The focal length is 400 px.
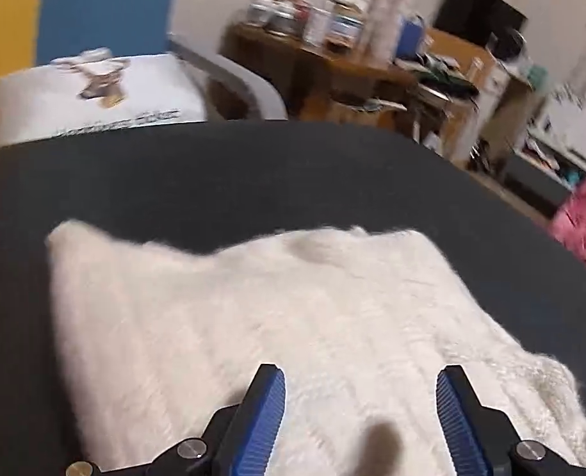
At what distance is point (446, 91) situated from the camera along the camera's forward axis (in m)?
1.64

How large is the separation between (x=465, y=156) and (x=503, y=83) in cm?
53.7

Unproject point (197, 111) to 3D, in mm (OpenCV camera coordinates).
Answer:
(-223, -286, 851)

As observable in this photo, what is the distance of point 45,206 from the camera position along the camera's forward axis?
0.967 feet

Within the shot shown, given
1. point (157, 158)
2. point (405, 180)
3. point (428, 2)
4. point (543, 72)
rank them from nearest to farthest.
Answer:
point (157, 158)
point (405, 180)
point (428, 2)
point (543, 72)

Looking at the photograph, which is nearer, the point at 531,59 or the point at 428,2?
the point at 428,2

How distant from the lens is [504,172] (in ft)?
7.87

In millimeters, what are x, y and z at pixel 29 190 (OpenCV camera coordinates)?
(-249, -48, 306)

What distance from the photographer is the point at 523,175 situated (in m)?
2.28

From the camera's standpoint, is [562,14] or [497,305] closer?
[497,305]

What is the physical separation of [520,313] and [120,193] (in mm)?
398

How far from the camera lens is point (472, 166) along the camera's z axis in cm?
245.3

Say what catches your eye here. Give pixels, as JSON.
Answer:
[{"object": "folded sweater", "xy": [303, 334]}]

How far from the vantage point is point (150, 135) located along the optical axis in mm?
446

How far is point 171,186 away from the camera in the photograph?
36.6 cm

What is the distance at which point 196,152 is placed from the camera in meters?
0.43

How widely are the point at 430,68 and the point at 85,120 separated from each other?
151.2 cm

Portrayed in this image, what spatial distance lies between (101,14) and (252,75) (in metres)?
0.46
